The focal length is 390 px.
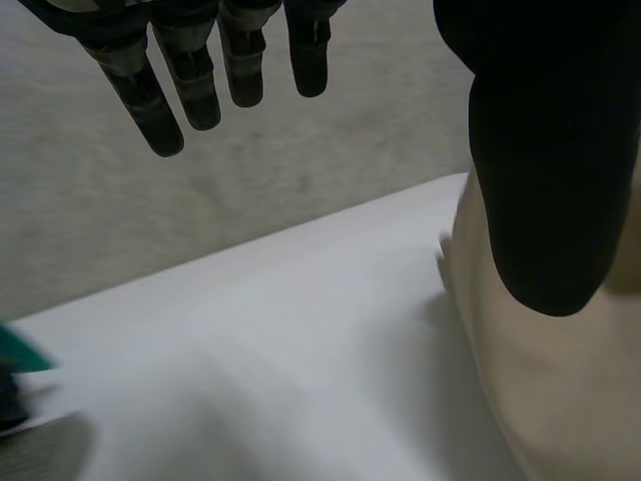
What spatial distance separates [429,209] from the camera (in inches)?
25.19

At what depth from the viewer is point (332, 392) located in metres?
0.238

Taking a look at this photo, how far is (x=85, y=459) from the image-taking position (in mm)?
216

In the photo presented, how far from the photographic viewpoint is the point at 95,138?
0.521 m

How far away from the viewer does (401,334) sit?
287mm

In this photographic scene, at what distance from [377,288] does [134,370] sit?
218 millimetres

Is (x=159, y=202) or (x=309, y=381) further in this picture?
(x=159, y=202)

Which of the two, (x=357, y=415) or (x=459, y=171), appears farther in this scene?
(x=459, y=171)

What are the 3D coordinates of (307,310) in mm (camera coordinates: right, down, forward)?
(-12, 60, 354)

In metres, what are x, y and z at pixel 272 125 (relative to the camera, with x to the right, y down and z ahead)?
(-0.083, -0.201, 0.669)

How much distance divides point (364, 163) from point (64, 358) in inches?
24.00

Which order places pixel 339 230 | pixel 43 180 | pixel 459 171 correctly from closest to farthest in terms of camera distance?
pixel 43 180 < pixel 339 230 < pixel 459 171

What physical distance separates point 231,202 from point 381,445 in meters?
0.514

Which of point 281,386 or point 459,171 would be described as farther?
point 459,171

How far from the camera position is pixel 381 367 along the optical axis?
0.833 ft

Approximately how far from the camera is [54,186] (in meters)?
0.502

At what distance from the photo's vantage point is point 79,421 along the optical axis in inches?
9.45

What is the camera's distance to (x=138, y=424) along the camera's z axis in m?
0.240

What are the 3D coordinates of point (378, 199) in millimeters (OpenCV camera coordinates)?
(116, -91, 811)

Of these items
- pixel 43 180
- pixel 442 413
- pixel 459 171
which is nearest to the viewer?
pixel 442 413

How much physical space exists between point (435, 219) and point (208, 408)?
42.4 cm

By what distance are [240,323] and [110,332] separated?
0.146 meters

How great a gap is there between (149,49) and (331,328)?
47.9cm
